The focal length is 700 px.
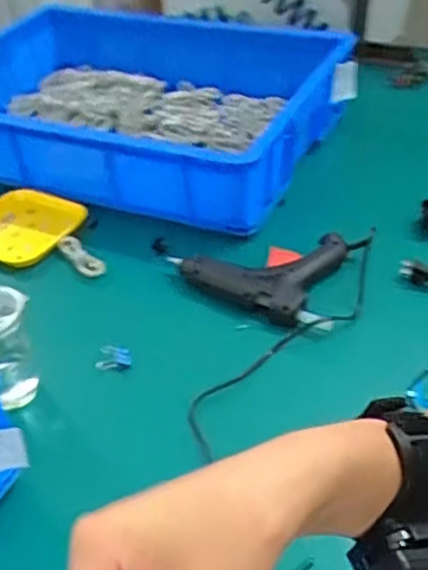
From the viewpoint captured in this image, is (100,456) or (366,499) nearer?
(366,499)

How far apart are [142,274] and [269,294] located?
0.516ft

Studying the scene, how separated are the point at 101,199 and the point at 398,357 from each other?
431 millimetres

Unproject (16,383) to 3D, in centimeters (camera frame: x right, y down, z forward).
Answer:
(-19.6, 9.7, 68.2)

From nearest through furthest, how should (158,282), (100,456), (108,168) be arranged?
(100,456) → (158,282) → (108,168)

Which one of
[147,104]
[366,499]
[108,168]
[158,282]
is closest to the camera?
[366,499]

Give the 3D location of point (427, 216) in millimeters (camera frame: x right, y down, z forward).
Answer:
(230, -73, 764)

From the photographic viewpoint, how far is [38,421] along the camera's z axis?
2.219ft

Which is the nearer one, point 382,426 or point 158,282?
point 382,426

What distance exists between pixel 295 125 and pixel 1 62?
1.770 ft

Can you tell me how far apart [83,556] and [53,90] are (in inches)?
38.06

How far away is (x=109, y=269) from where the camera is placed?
0.814 m

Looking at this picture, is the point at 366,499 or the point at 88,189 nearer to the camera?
the point at 366,499

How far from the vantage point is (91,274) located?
807 mm

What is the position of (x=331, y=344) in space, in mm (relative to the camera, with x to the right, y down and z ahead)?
(119, 60, 706)

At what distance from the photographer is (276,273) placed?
0.731 m

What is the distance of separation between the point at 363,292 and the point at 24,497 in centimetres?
39.7

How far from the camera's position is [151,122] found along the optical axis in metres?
0.959

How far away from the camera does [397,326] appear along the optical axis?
71.1 centimetres

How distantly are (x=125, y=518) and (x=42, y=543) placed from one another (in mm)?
425

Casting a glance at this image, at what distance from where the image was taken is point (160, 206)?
82.4cm

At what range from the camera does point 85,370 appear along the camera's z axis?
70.8 cm

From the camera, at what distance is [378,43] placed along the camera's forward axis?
2.764 feet
